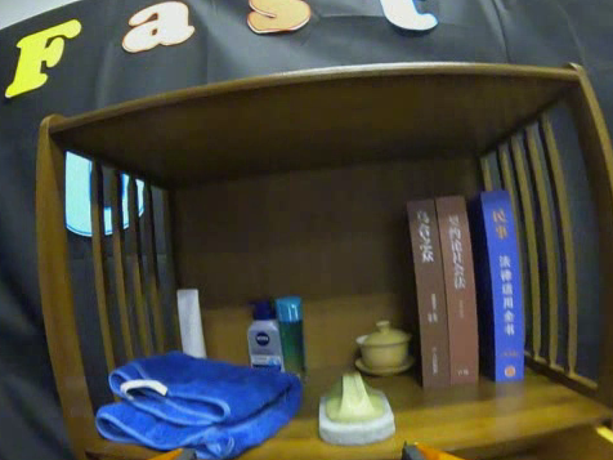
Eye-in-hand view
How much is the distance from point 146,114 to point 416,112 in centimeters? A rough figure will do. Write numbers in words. twenty-nine centimetres
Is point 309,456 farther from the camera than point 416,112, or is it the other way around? point 416,112
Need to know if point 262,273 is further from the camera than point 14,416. no
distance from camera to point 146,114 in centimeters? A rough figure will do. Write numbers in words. thirty-eight centimetres
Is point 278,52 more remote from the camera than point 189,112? yes
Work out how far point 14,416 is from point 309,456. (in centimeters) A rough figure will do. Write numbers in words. one hundred twenty-four centimetres
